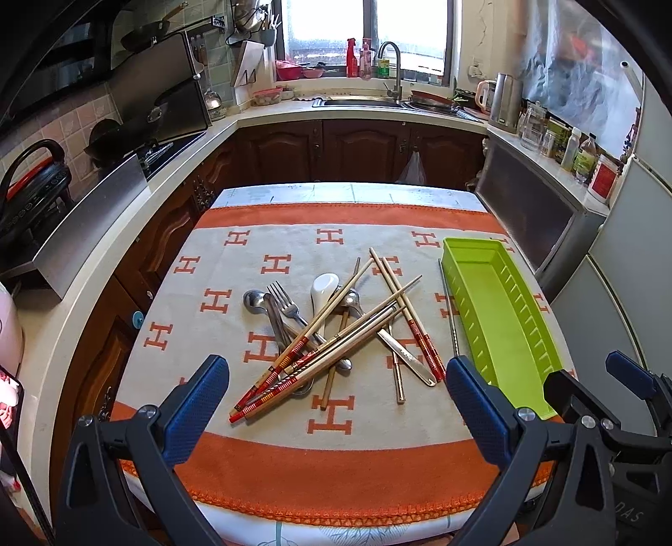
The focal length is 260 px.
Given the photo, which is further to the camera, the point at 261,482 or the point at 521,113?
the point at 521,113

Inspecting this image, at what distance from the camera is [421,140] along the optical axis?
3.078ft

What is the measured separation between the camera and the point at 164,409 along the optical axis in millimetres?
66

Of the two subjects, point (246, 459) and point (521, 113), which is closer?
point (246, 459)

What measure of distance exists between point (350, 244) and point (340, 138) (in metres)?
0.731

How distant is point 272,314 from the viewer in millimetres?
303

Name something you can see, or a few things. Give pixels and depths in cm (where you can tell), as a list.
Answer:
- metal fork (282,299)
- stove (160,147): 64.9 cm
- sink (361,101): 106.2 cm
- white ceramic spoon (324,286): 35.4 cm
- empty green tray (500,324): 32.2 cm

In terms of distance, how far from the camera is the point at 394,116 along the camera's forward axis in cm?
86.5

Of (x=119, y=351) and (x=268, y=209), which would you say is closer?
(x=119, y=351)

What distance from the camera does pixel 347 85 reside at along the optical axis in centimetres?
116.9

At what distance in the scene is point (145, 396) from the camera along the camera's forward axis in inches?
9.99

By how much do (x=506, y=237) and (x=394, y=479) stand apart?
19.83 inches

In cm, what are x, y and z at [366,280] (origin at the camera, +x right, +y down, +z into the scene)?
(4.8, -0.6, 38.4)

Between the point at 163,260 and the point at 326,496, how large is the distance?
577mm

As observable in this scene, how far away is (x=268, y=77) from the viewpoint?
3.428ft

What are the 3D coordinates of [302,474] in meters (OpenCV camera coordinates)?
(-0.032, 0.193, 0.209)

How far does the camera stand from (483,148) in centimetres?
91.8

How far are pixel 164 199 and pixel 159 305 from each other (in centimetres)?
27.8
